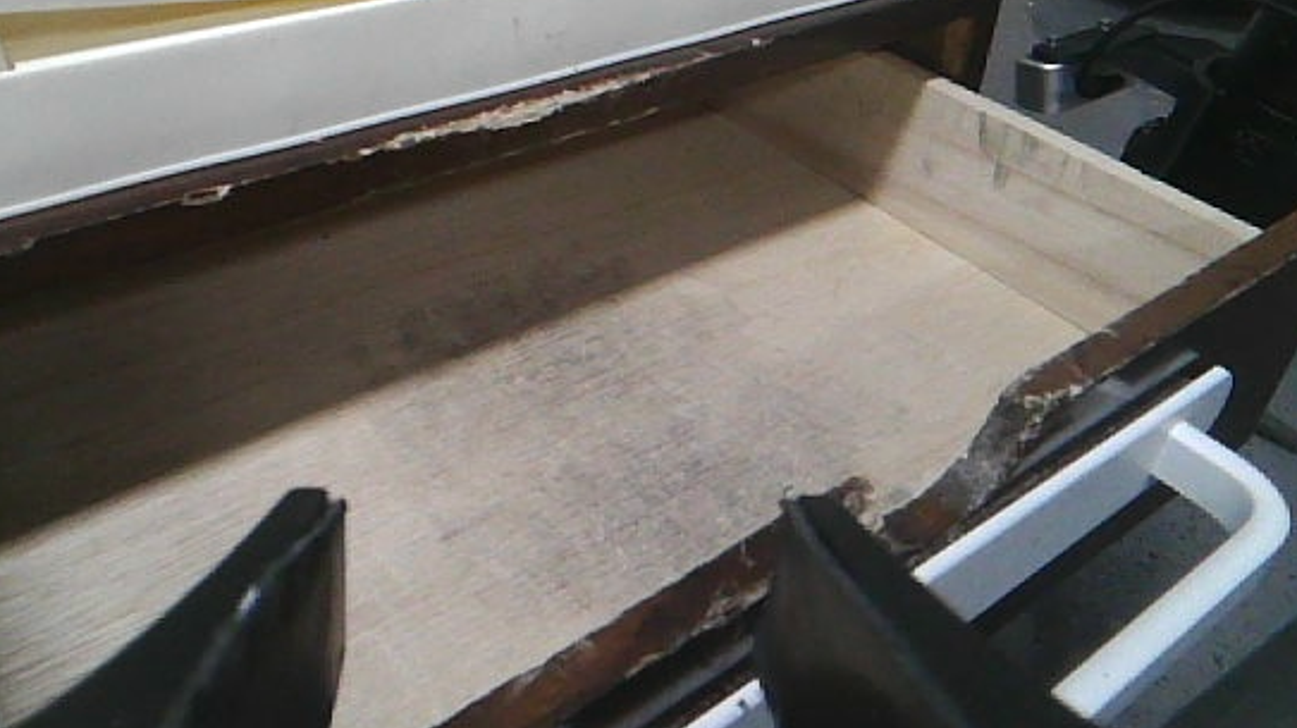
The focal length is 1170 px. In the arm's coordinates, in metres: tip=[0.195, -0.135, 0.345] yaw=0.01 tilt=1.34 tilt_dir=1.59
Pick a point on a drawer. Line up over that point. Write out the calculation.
Drawer: pixel (562, 366)
Where the gripper would land: below the image
Gap right in the image ~ 0.004 m
Gap up in the image ~ 0.181 m
Image right, in the arm's axes = (cos(yaw), sin(yaw)) = (cos(0.01), sin(0.01)) = (1.000, 0.010)
Image up, in the arm's axes = (-sin(yaw), cos(yaw)) = (-0.010, 1.000)
Move = gap right * image right + gap up * image up = 0.004 * (1.000, 0.010) + 0.181 * (-0.010, 1.000) = (0.002, 0.181) m
Goal = tip + move = (0.195, -0.135) + (0.002, 0.181) = (0.197, 0.046) m
Length of the move = sqrt(0.002**2 + 0.181**2) = 0.181 m
Lined up already (within 0.02 m)? 0.181 >= 0.02, so no
